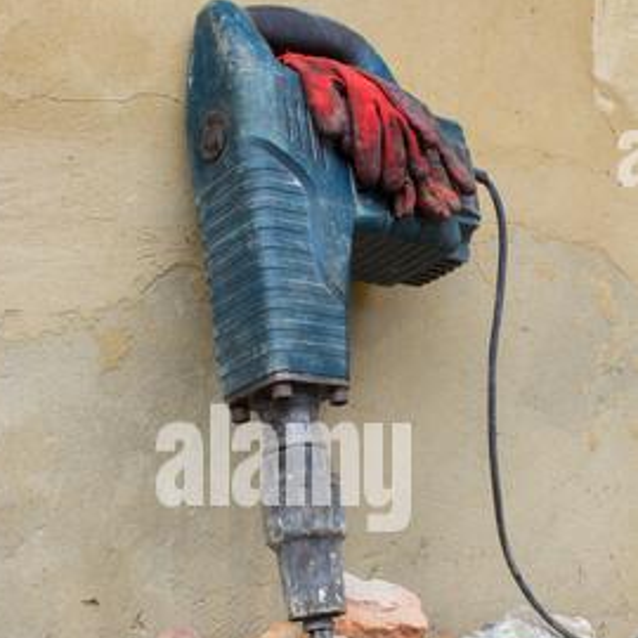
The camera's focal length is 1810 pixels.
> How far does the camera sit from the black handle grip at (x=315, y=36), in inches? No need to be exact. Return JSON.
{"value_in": 74}
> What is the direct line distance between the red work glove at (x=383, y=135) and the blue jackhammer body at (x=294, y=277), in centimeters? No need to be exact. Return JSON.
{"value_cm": 19}
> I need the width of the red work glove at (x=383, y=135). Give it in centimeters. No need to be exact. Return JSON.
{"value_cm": 10}
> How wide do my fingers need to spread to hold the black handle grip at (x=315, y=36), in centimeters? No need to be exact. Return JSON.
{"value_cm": 4}
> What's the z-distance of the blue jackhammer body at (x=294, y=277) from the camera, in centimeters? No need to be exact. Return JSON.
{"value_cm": 172}
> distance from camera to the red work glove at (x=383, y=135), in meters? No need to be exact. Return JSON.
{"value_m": 1.80}
